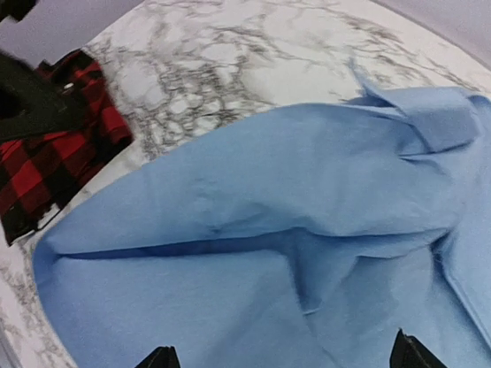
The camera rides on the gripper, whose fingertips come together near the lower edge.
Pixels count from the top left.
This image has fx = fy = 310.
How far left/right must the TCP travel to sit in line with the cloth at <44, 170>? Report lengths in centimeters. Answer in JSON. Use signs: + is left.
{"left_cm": 27.9}

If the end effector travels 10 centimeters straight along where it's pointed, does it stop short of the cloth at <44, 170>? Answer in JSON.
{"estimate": true}

